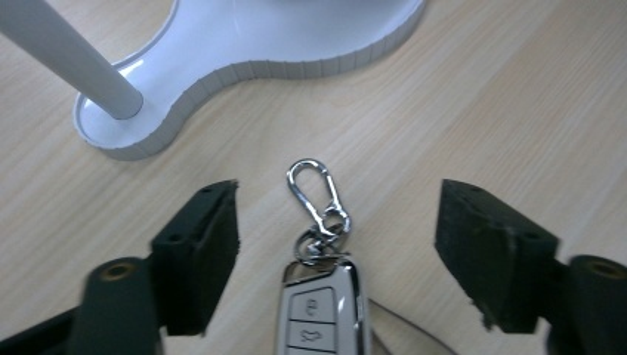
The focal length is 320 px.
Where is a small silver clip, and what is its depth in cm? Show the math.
Position in the image: (333, 210)
Opposite edges: (297, 161), (343, 234)
Span in pixels = √((343 − 297)² + (234 − 161)²) = 86 px
Real span ≈ 4.6 cm
Depth = focal length × real span / span in pixels = 320 × 4.6 / 86 = 17.1 cm
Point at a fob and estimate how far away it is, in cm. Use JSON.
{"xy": [323, 309], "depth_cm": 12.7}
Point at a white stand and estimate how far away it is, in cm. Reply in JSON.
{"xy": [226, 42], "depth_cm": 18.9}
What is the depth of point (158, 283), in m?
0.069
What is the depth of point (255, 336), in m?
0.149
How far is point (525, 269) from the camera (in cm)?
6.6
